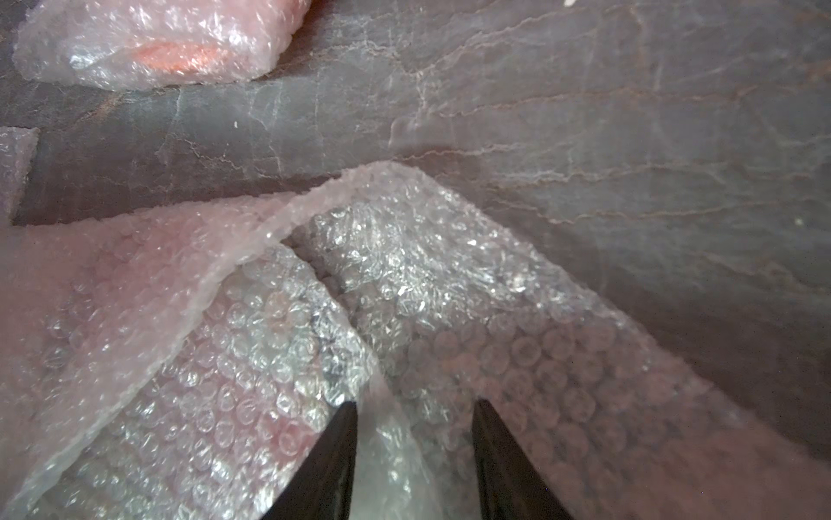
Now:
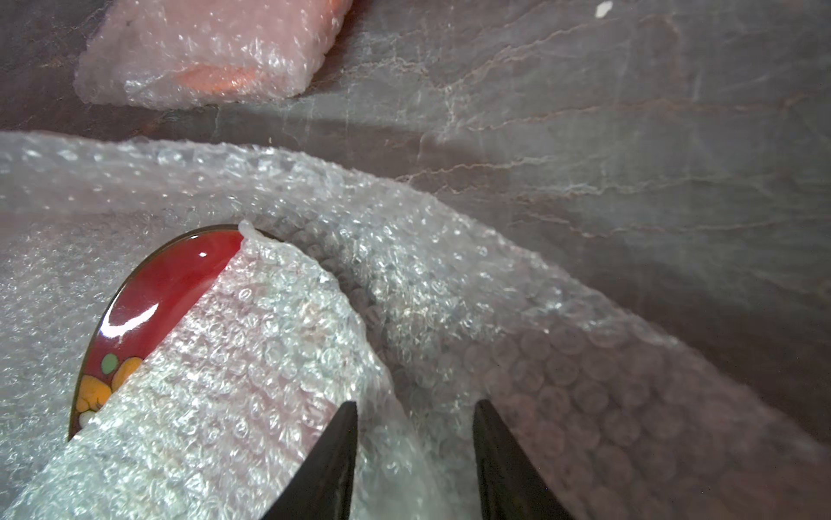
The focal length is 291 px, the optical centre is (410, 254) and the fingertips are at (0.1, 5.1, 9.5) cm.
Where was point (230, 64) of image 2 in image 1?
[189, 40]
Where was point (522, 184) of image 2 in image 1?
[491, 171]
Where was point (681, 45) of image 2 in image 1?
[644, 36]
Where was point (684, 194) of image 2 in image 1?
[645, 181]
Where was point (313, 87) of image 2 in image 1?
[281, 69]
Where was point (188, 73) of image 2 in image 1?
[143, 50]
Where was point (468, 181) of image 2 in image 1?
[439, 168]
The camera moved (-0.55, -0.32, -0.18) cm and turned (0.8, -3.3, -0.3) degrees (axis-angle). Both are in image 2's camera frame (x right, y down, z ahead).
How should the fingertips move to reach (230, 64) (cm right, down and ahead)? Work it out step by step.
In image 1: (189, 40)
Lens distortion: small, but non-square pixels can throw off triangulation
Estimated depth ≈ 13.6 cm
Right of the camera ≈ -8.4 cm
Down from the camera ≈ -8.3 cm
Offset = (right, down, depth) − fingertips = (-8.4, -8.3, 13.6) − (0.1, 5.1, 9.5) = (-8.5, -13.4, 4.1) cm
Between the fingers? no
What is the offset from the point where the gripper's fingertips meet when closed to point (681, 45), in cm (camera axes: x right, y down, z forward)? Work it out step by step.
In image 1: (644, 36)
Lens distortion: small
With the camera's turn undone = (644, 36) rotated by (-0.8, 3.3, 0.3) degrees = (671, 33)
Shift in y = 33 − 45 = -12 px
Pixels from centre = 33 − 254 = -221 px
Depth = (focal length × move down − pixels from centre × move ahead) ÷ shift = (291 × (-0.32) − (-221) × (-0.18)) ÷ (-12) = (-93.12 − 39.78) ÷ (-12) = -132.9 ÷ (-12) = 11.1 cm
Right of the camera ≈ 10.4 cm
Down from the camera ≈ -7.5 cm
Offset = (right, down, depth) − fingertips = (10.4, -7.5, 11.1) − (0.1, 5.1, 9.5) = (10.3, -12.6, 1.6) cm
Between the fingers? no
